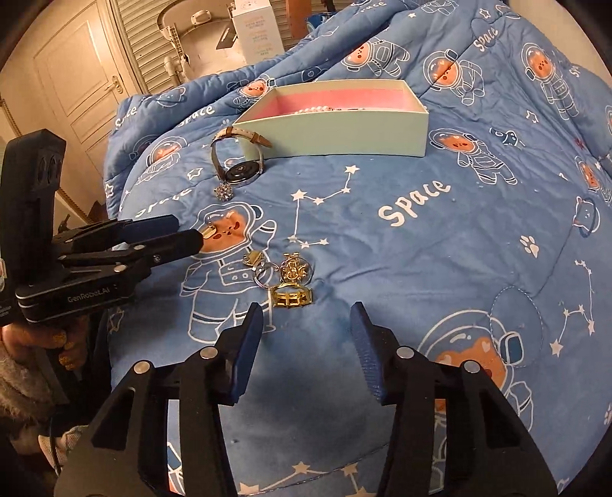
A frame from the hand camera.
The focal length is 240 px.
Query: What depth does the camera see the spot at pixel <233, 401> at?
[1] 2.4 inches [2] 4.2 inches
Result: [1] 2.4 inches
Query: What depth does the camera see the spot at pixel <181, 370> at?
[1] 5.2 inches [2] 1.2 inches [3] 2.5 inches
Result: [3] 2.5 inches
Query: What depth does the camera see the spot at pixel <138, 314> at?
[1] 2.8 inches [2] 5.3 inches
Result: [2] 5.3 inches
Query: What depth does the camera see the spot at pixel <179, 281> at?
[1] 12.3 inches [2] 25.1 inches [3] 51.3 inches [4] 6.0 inches
Result: [4] 6.0 inches
Query: What depth does the camera see the spot at pixel <327, 271> at?
[1] 5.6 inches [2] 10.1 inches
Result: [1] 5.6 inches
